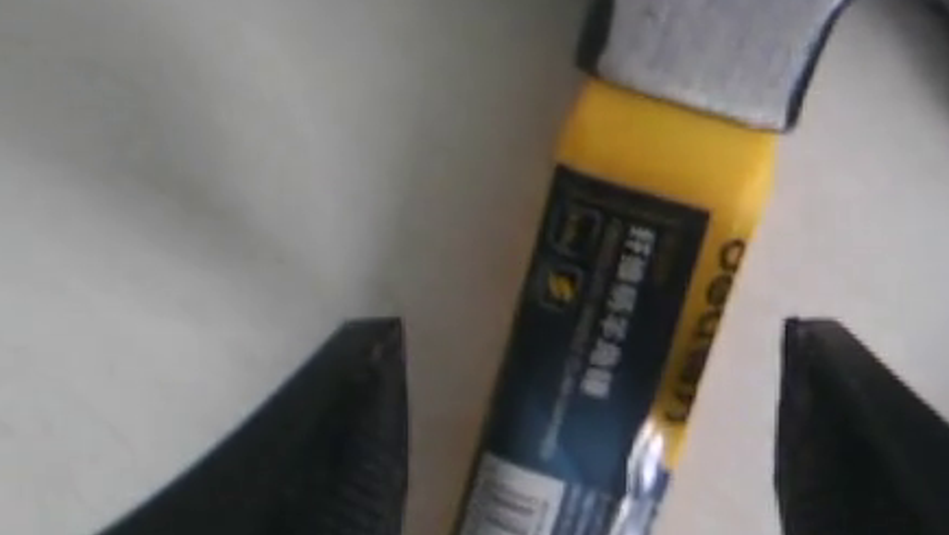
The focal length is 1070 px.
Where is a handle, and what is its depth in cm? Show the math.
Pixel: (657, 197)
Edges: (497, 381), (683, 437)
Span in the image = √((683 − 497)² + (437 − 381)²) = 194 px
Real span ≈ 2.2 cm
Distance = focal length × real span / span in the image = 1070 × 2.2 / 194 = 12.1 cm
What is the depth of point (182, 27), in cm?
13.5
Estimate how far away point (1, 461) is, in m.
0.140
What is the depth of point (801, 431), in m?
0.108
